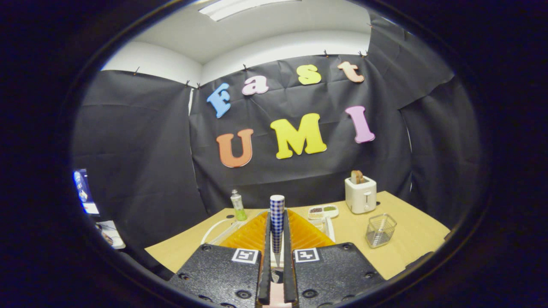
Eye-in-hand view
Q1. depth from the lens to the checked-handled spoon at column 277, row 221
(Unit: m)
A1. 0.118

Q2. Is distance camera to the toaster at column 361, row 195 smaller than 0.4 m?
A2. Nope

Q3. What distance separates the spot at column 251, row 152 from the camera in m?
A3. 0.993

